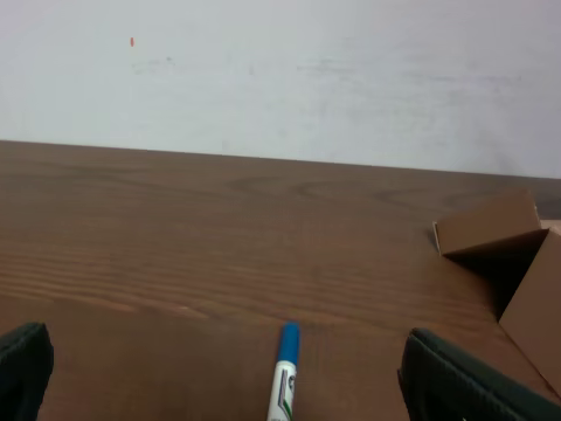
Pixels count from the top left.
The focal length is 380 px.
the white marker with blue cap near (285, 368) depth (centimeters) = 26.8
